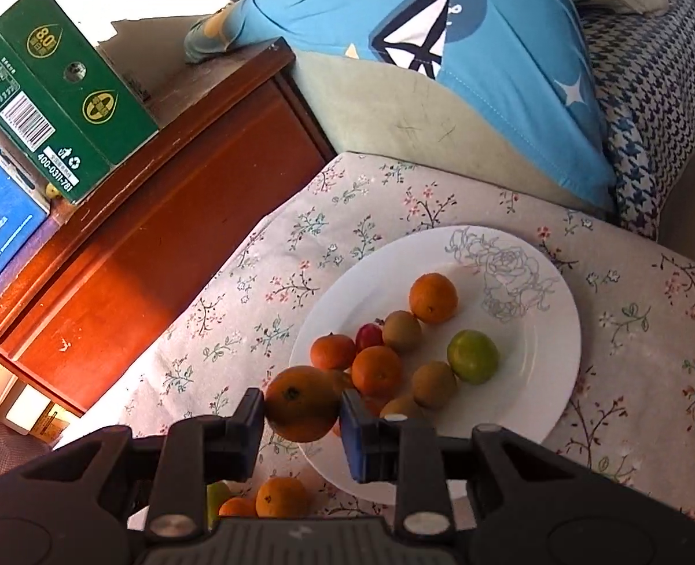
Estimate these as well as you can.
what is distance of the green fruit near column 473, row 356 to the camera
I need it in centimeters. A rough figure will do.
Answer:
The green fruit near column 473, row 356 sits about 23 centimeters away.
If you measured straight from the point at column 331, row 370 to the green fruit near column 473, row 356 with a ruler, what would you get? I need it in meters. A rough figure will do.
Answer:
approx 0.09 meters
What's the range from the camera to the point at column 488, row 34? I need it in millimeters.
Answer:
About 229 millimeters.
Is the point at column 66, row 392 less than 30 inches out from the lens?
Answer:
Yes
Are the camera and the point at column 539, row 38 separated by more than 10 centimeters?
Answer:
Yes
